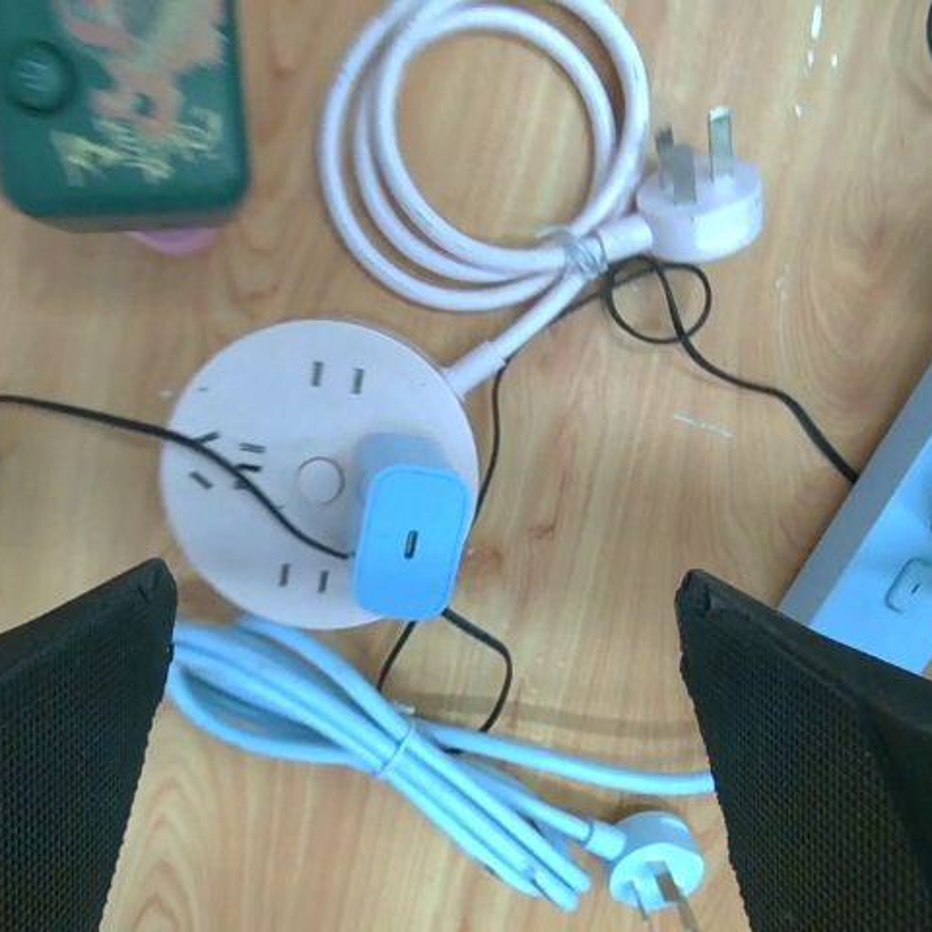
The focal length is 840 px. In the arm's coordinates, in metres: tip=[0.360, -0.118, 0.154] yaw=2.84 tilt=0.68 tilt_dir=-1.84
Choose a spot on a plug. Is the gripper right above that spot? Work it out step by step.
Plug: pixel (703, 189)
Going straight down, the gripper lands at: (430, 494)
Gap right in the image ≈ 0.077 m
Gap up in the image ≈ 0.084 m
Image right, in the arm's axes = (cos(yaw), sin(yaw)) = (cos(2.84), sin(2.84)) = (-0.955, 0.297)
Image up, in the arm's axes = (-sin(yaw), cos(yaw)) = (-0.297, -0.955)
Move = gap right × image right + gap up × image up = 0.077 × (-0.955, 0.297) + 0.084 × (-0.297, -0.955) = (-0.098, -0.057) m
Target = tip + move = (0.360, -0.118) + (-0.098, -0.057) = (0.262, -0.175) m
Length of the move = √((-0.098)² + (-0.057)²) = 0.113 m
Lined up (within 0.02 m)? 0.113 ≥ 0.02, so no
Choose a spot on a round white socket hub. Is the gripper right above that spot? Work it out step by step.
Round white socket hub: pixel (321, 383)
Going straight down, the gripper lands at: (430, 494)
Gap right in the image ≈ -0.036 m
Gap up in the image ≈ 0.024 m
Image right, in the arm's axes = (cos(yaw), sin(yaw)) = (cos(2.84), sin(2.84)) = (-0.955, 0.297)
Image up, in the arm's axes = (-sin(yaw), cos(yaw)) = (-0.297, -0.955)
Move = gap right × image right + gap up × image up = -0.036 × (-0.955, 0.297) + 0.024 × (-0.297, -0.955) = (0.027, -0.034) m
Target = tip + move = (0.360, -0.118) + (0.027, -0.034) = (0.387, -0.152) m
Length of the move = √(0.027² + (-0.034)²) = 0.043 m
Lined up (within 0.02 m)? 0.043 ≥ 0.02, so no
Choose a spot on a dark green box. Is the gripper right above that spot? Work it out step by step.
Dark green box: pixel (115, 82)
Going straight down, the gripper lands at: (430, 494)
Gap right in the image ≈ -0.071 m
Gap up in the image ≈ 0.095 m
Image right, in the arm's axes = (cos(yaw), sin(yaw)) = (cos(2.84), sin(2.84)) = (-0.955, 0.297)
Image up, in the arm's axes = (-sin(yaw), cos(yaw)) = (-0.297, -0.955)
Move = gap right × image right + gap up × image up = -0.071 × (-0.955, 0.297) + 0.095 × (-0.297, -0.955) = (0.040, -0.112) m
Target = tip + move = (0.360, -0.118) + (0.040, -0.112) = (0.400, -0.230) m
Length of the move = √(0.040² + (-0.112)²) = 0.119 m
Lined up (within 0.02 m)? 0.119 ≥ 0.02, so no
